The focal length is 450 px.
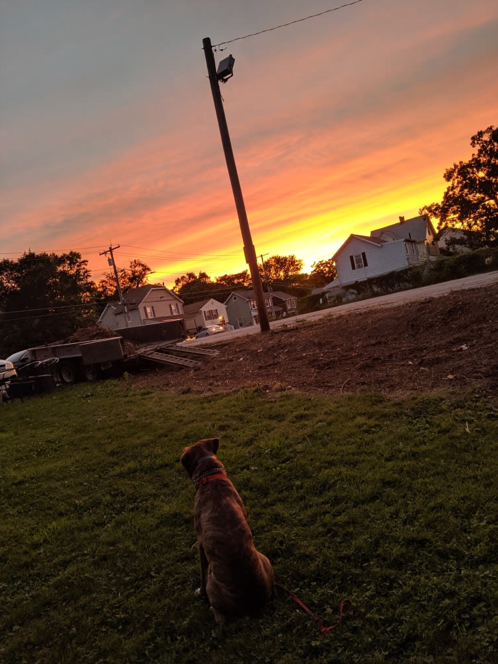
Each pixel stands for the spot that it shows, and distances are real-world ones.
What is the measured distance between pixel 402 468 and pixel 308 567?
1574 millimetres

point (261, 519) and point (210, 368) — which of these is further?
point (210, 368)

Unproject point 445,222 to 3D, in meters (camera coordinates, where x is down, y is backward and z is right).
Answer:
(-13.36, -54.63, 23.96)

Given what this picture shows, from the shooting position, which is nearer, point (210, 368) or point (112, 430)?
point (112, 430)

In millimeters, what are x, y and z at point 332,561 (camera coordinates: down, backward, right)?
(1749, -3418, 641)

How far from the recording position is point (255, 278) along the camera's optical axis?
48.0 ft

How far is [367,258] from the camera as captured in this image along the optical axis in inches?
2023

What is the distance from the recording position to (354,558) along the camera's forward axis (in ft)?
11.2

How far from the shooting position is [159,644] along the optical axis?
118 inches

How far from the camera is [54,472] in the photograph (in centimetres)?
628

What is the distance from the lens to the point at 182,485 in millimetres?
5172

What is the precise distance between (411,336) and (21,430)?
8.03 meters

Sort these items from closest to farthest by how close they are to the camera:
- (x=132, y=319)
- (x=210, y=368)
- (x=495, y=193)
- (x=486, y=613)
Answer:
(x=486, y=613), (x=210, y=368), (x=495, y=193), (x=132, y=319)

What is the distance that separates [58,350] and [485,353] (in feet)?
41.4

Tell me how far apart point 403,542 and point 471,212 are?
5648 centimetres

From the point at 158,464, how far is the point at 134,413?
10.0 ft

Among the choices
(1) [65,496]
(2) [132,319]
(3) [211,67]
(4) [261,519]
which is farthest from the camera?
(2) [132,319]

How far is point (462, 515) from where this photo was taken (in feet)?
11.8

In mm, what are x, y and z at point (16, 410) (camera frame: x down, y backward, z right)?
(2034, -11603, -6034)

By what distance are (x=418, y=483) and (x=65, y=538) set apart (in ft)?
11.4

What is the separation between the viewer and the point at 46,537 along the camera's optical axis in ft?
14.9

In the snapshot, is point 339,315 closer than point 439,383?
No

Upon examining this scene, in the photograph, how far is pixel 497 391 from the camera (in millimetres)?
5596
